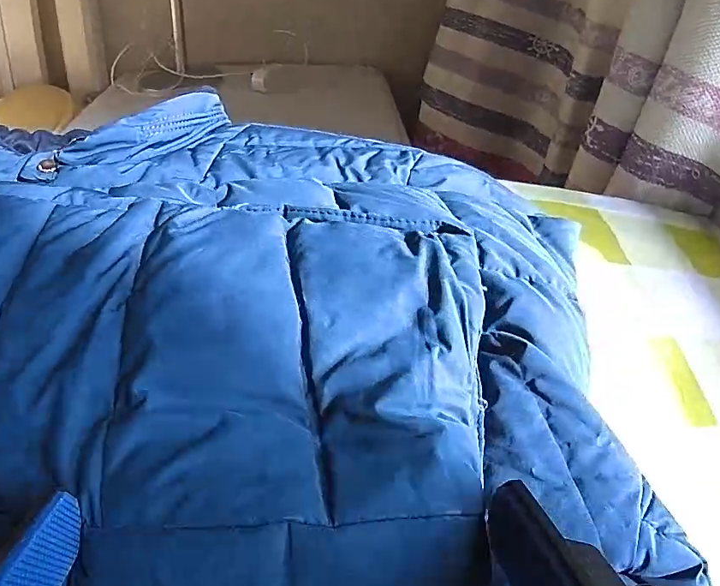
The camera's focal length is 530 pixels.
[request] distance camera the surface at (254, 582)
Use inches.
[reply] 3.9 inches
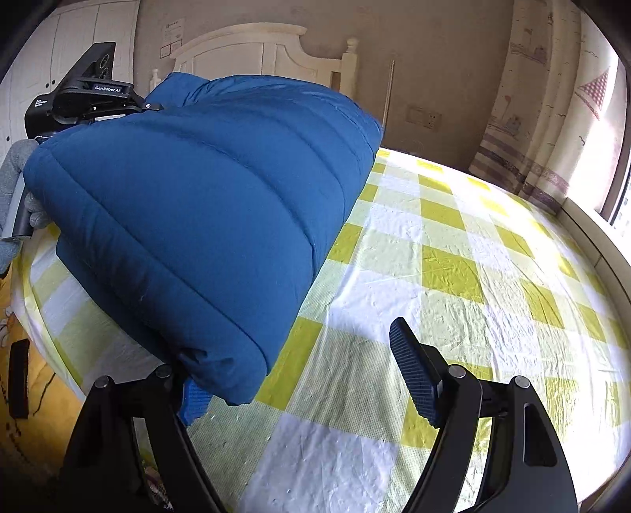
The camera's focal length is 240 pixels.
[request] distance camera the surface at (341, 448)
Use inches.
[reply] 3.1 inches
